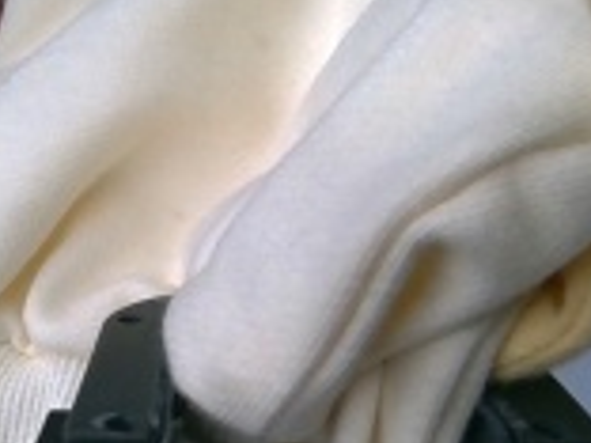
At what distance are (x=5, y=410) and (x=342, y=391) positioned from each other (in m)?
0.041

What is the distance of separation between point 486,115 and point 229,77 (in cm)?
3.4

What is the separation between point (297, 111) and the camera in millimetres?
98

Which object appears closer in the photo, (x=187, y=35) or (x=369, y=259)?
(x=369, y=259)

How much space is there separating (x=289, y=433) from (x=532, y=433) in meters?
0.022

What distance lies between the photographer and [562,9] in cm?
7.5

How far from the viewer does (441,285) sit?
0.078m

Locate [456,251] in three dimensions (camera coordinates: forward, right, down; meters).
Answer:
(0.077, 0.014, 0.003)

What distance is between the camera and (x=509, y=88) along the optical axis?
74mm

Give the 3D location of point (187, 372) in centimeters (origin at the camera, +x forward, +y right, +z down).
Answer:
(8.0, -1.1, 1.5)

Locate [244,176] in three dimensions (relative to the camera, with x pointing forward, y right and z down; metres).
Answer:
(0.098, -0.006, -0.005)

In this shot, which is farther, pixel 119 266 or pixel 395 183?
pixel 119 266

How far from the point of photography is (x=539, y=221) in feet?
0.250

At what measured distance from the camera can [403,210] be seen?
0.075m

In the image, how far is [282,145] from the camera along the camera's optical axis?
98 millimetres

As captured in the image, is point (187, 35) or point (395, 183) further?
point (187, 35)

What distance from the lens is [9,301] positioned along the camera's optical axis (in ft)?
0.323

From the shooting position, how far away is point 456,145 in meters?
0.074

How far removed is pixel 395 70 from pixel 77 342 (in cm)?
4.7
